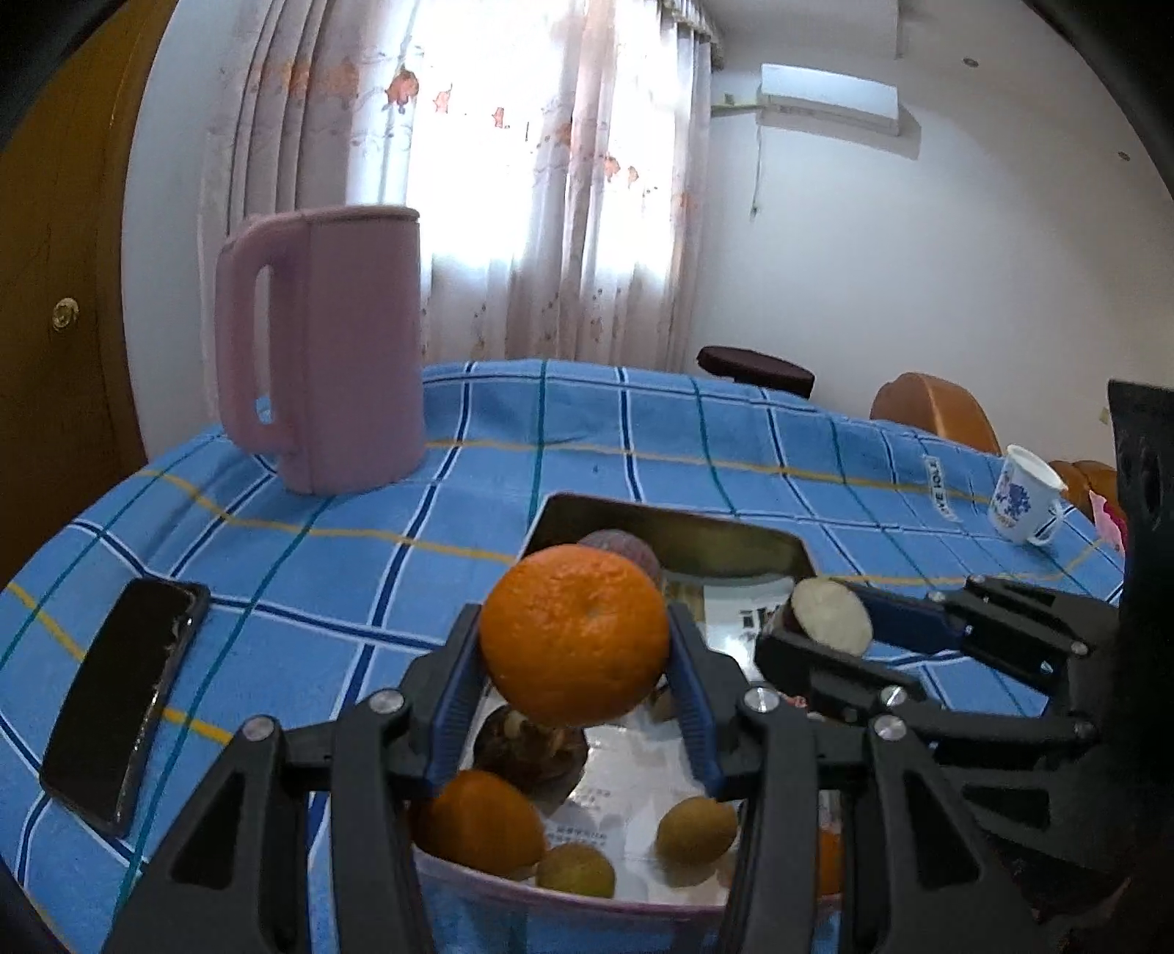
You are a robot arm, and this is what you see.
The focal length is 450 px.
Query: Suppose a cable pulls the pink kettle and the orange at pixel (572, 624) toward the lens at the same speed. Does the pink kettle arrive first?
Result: no
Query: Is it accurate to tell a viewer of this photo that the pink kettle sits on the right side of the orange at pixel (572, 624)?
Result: no
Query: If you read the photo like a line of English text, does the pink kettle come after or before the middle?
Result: before
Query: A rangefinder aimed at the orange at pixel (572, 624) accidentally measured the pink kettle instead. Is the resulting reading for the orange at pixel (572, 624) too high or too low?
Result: too high
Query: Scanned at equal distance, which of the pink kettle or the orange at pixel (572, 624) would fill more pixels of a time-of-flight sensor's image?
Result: the pink kettle
